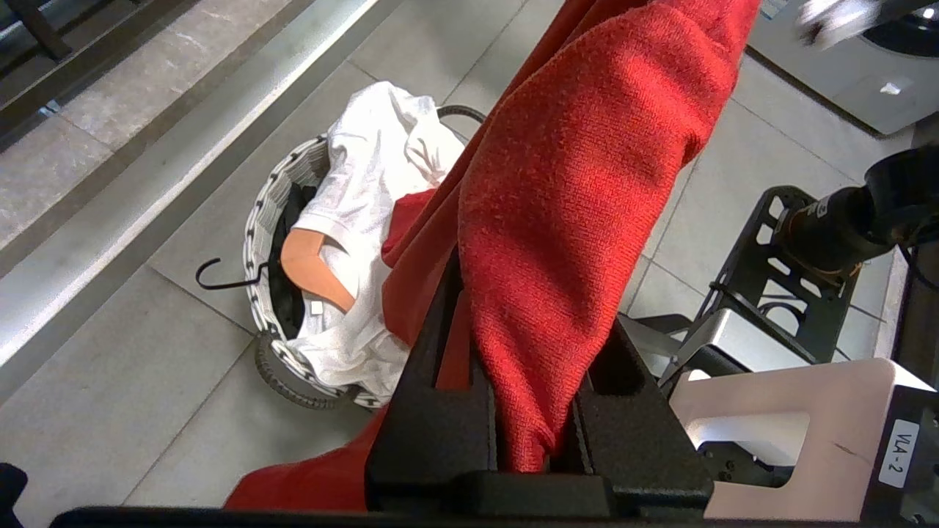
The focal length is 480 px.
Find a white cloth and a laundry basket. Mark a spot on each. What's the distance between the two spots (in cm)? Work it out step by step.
White cloth: pixel (396, 151), depth ≈ 64.3 cm
Laundry basket: pixel (285, 369), depth ≈ 55.0 cm
Gap across the image ≈ 29.7 cm
Depth gap = 64.3 - 55.0 = 9.3 cm
Distance = √(gap across the image² + depth gap²) = √(29.7² + 9.3²) = 31.1 cm
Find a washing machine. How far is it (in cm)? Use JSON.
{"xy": [871, 74], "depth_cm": 129.8}
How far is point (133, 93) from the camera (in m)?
0.672
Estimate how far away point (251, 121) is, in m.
0.889
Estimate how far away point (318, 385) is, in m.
0.562
